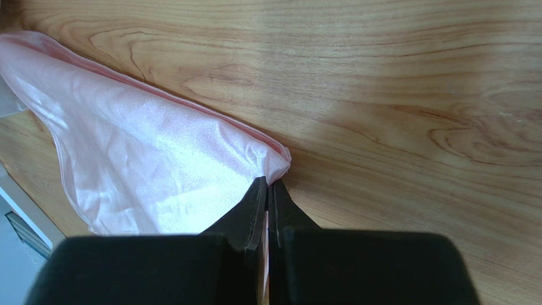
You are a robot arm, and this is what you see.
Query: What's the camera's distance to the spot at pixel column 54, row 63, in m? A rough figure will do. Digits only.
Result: 0.20
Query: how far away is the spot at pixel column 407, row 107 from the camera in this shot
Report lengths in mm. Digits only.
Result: 106
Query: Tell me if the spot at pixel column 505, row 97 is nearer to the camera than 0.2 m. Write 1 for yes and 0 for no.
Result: 1
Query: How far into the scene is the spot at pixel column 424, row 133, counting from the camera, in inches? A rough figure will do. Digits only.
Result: 4
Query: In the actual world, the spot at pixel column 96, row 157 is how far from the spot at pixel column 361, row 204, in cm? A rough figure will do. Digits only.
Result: 23
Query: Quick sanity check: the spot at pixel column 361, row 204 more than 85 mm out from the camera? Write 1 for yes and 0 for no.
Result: 1
